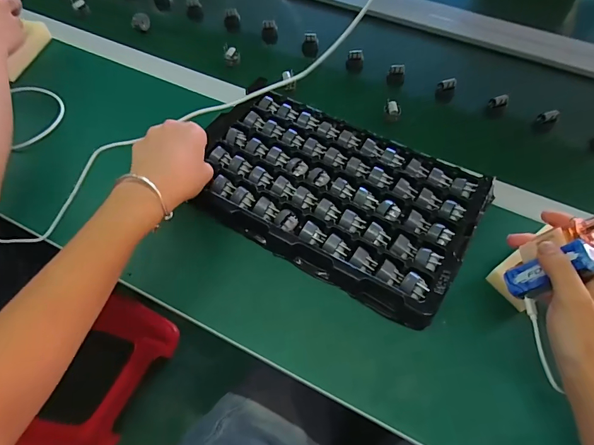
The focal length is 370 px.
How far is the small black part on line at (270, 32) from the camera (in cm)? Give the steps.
Edges: (269, 19), (269, 44)
Real size ≈ 4.6 cm
Size in pixels = 44 − 19 = 25 px
Depth = focal length × real size ÷ size in pixels = 370 × 4.6 ÷ 25 = 68.1 cm
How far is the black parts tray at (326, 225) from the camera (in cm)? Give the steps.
Edges: (206, 131), (469, 244)
Real size ≈ 35.7 cm
Size in pixels = √((469 − 206)² + (244 − 131)²) = 286 px
Depth = focal length × real size ÷ size in pixels = 370 × 35.7 ÷ 286 = 46.2 cm
